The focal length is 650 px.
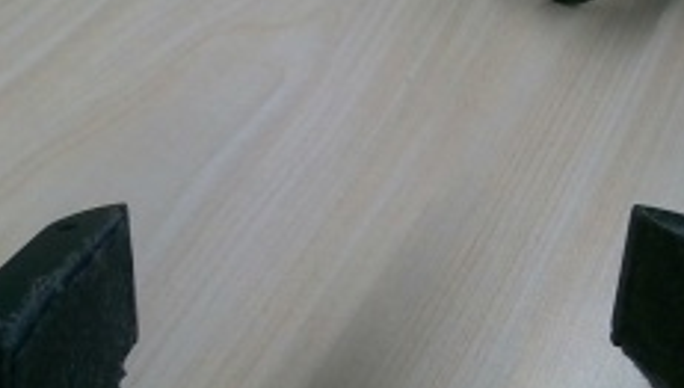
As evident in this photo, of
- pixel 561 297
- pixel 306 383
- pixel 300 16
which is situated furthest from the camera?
pixel 300 16

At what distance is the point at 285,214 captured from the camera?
0.170 m

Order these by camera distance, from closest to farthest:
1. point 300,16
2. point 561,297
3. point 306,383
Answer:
point 306,383
point 561,297
point 300,16

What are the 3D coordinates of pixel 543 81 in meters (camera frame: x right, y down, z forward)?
(0.064, -0.036, 0.208)

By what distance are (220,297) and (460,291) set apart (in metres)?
0.061

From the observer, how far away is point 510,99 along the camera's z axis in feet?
0.662

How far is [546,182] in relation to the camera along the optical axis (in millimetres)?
188

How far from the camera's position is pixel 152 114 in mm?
180

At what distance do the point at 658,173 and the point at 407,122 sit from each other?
0.077 metres

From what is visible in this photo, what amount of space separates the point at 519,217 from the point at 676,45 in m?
0.098

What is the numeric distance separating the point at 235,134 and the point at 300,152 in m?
0.019

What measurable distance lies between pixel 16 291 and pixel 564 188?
0.514ft

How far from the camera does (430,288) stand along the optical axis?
166 millimetres

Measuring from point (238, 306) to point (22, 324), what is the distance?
95mm

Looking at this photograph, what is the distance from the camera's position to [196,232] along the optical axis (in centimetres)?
16.4

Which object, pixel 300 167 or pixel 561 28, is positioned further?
pixel 561 28

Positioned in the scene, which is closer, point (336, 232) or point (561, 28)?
point (336, 232)

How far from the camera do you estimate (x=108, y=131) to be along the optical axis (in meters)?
0.175

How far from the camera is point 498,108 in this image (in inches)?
7.84

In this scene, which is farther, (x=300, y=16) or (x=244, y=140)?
(x=300, y=16)

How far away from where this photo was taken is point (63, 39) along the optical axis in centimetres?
18.8

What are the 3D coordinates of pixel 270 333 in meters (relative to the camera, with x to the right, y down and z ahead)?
(-0.017, 0.034, 0.155)

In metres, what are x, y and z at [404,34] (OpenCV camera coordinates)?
(0.020, -0.052, 0.209)
